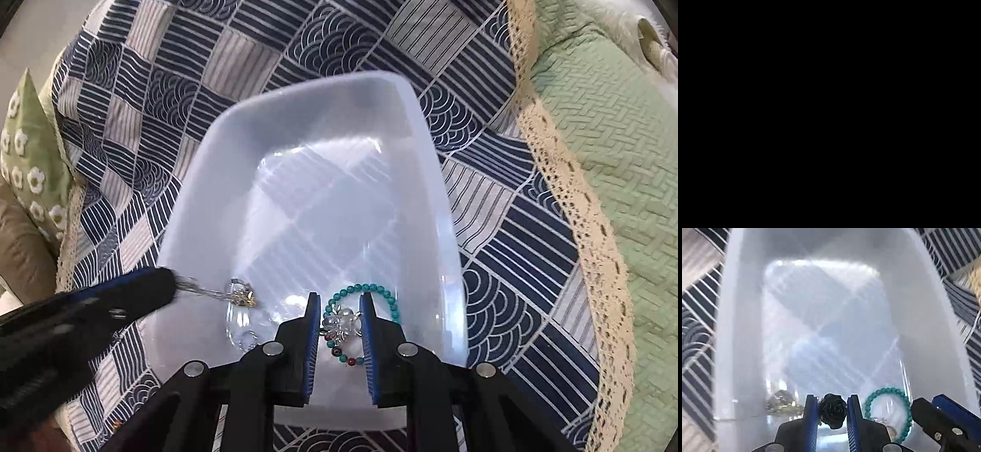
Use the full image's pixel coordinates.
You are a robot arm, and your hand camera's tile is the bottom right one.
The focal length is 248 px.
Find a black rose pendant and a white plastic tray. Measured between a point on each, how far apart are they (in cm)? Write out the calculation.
Black rose pendant: pixel (833, 415), depth ≈ 12.0 cm
White plastic tray: pixel (748, 300), depth ≈ 21.3 cm
Difference across the image ≈ 10.5 cm
Depth difference = 21.3 - 12.0 = 9.3 cm
Total distance = √(difference across the image² + depth difference²) = √(10.5² + 9.3²) = 14.0 cm
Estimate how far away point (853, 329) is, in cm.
26.9
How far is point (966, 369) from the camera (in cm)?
19.9
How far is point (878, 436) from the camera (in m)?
0.088
